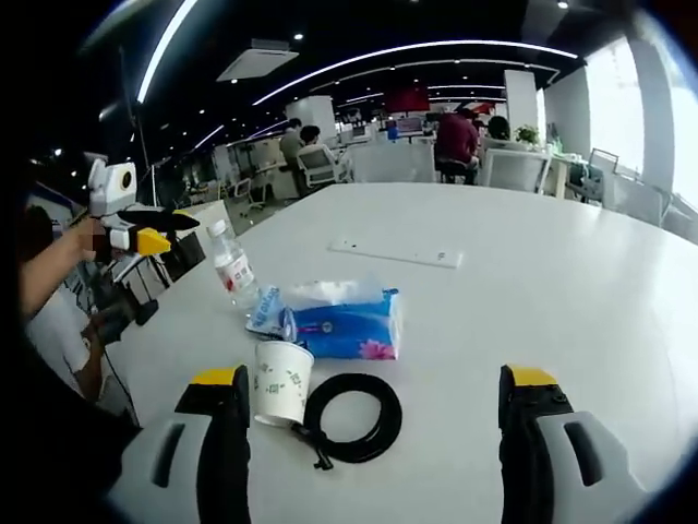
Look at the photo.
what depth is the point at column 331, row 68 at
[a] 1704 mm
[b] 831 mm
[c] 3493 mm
[c]
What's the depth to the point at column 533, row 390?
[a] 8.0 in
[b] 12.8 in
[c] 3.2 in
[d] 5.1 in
[c]
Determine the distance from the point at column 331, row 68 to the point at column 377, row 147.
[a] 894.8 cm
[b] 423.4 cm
[b]
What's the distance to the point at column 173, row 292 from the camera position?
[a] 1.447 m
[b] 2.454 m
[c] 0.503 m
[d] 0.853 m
[c]
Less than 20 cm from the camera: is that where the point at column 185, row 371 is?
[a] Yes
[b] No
[b]
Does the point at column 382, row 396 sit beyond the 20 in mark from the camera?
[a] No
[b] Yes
[a]
